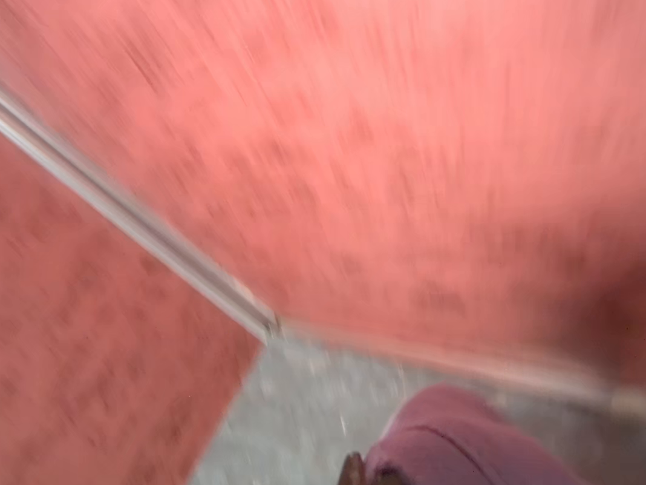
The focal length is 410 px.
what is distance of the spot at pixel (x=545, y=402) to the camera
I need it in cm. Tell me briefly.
In camera coordinates, the spot at pixel (x=545, y=402) has a depth of 39.1cm.
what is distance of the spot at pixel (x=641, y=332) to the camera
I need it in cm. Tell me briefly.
In camera coordinates, the spot at pixel (x=641, y=332) has a depth of 27.9cm.
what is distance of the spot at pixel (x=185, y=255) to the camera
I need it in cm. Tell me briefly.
In camera coordinates, the spot at pixel (x=185, y=255) has a depth of 69.8cm.
